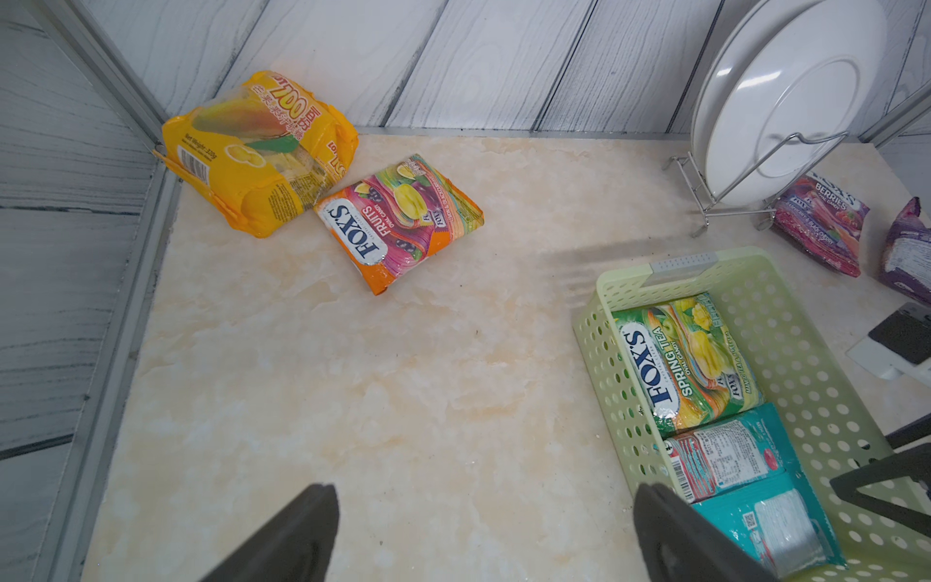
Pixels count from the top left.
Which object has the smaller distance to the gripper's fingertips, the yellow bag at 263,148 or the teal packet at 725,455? The teal packet
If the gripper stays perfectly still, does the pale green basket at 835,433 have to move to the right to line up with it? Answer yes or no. No
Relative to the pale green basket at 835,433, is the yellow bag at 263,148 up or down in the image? Up
